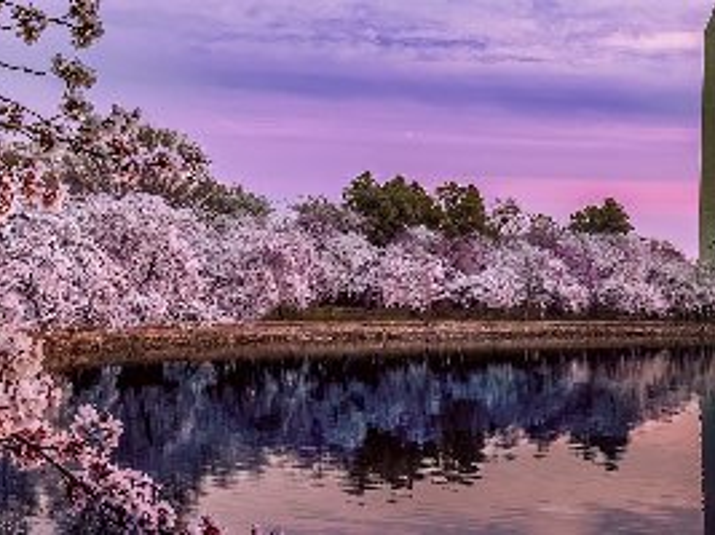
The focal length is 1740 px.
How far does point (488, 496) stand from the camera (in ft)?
124

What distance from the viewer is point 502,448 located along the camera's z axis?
1891 inches

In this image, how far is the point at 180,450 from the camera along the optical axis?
1849 inches

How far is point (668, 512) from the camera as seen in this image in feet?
119

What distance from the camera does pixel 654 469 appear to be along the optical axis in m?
43.6

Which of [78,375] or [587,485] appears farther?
[78,375]

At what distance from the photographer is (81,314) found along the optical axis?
7884 centimetres

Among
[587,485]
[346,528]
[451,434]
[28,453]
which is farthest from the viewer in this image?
[451,434]

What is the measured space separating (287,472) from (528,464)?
627cm

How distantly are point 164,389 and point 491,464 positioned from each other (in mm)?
24440

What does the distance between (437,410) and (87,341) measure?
24.8 metres

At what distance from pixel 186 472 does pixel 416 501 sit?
7588 millimetres

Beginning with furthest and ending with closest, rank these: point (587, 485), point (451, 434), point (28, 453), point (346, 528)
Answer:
1. point (451, 434)
2. point (587, 485)
3. point (346, 528)
4. point (28, 453)

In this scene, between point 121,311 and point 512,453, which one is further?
point 121,311

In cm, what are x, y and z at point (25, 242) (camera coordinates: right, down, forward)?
(-1423, -109, 7582)

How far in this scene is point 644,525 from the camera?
113ft

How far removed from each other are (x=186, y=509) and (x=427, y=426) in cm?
1910

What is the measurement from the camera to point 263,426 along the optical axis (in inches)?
2099

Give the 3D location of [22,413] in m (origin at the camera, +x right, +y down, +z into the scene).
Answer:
(-1.59, 0.69, 8.39)

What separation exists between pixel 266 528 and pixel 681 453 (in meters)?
17.8

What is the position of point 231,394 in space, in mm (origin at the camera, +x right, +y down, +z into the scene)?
(-4611, 4673, 64435)

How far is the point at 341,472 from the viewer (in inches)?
1673

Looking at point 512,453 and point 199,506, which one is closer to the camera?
point 199,506
